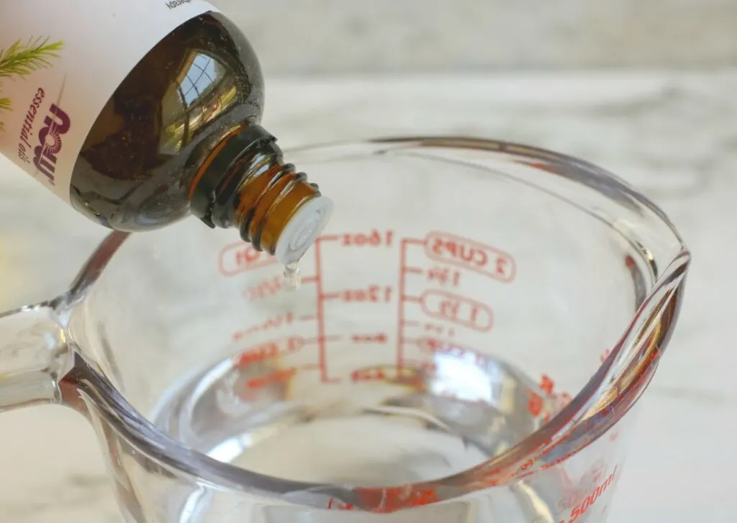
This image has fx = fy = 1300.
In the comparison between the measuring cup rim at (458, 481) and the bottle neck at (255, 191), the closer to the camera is the measuring cup rim.
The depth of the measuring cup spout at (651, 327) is 10.2 inches.
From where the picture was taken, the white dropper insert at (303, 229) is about 10.4 inches away.
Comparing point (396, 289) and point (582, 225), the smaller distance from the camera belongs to point (582, 225).
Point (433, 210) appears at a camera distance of 13.8 inches.
